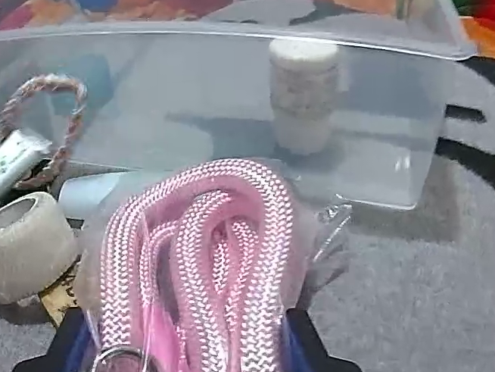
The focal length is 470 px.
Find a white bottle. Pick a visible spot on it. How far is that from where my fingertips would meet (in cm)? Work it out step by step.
Where the fingertips would meet: at (184, 335), depth ≈ 12.9 cm
White bottle: at (302, 98), depth ≈ 15.6 cm
Forward = object depth - fingertip depth = 15.6 - 12.9 = 2.7 cm
Right of the fingertips ≈ 4.1 cm
Down from the fingertips ≈ -7.4 cm
Distance = √(forward² + right² + down²) = √(2.7² + 4.1² + (-7.4)²) = 8.9 cm
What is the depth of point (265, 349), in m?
0.11
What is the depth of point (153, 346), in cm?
11.7
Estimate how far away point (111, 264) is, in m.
0.14
